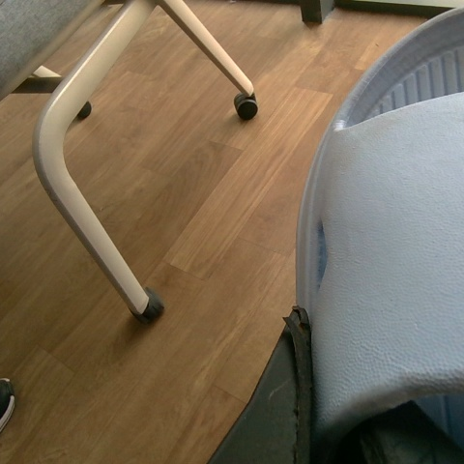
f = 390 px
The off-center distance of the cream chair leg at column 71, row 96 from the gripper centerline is 23 cm to the left.
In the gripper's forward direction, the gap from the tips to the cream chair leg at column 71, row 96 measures 36 cm.
